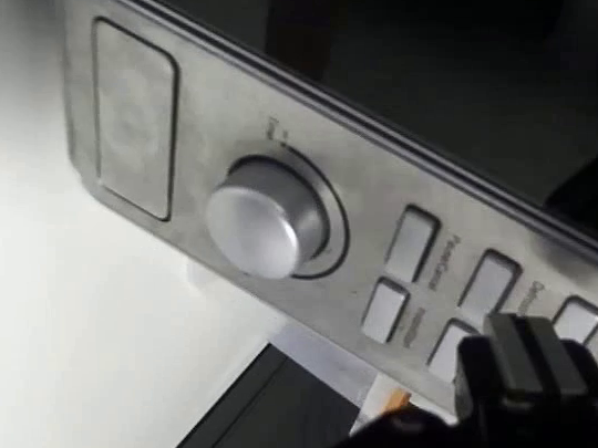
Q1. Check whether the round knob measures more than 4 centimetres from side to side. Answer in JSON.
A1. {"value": false}

